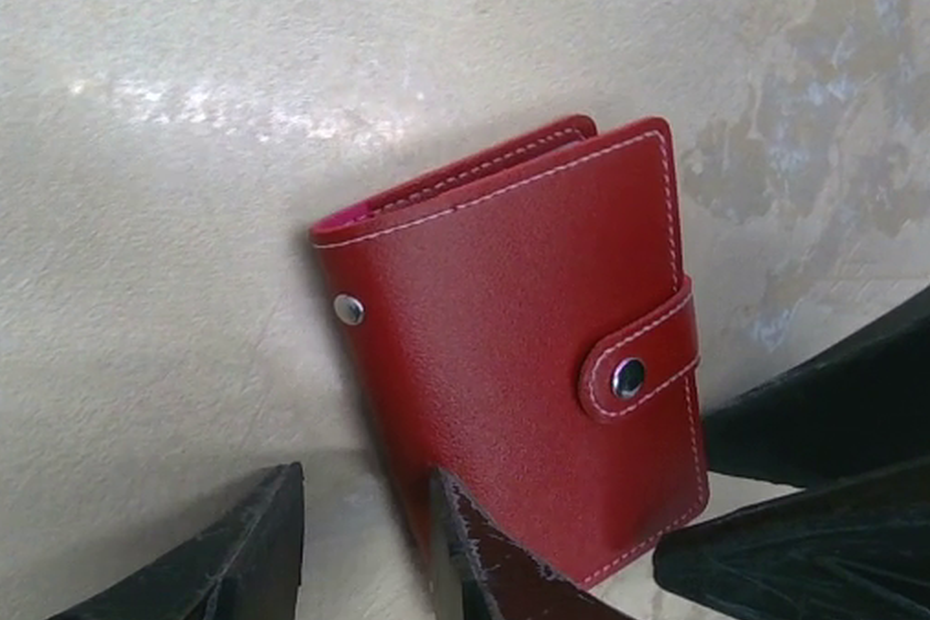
Setting something down next to the silver snap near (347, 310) but not between the wallet and the silver snap, which side of the silver snap should it go, right or left?

left

From the camera's view, which side of the silver snap should you push, left or right, to slide it away from the wallet?

right

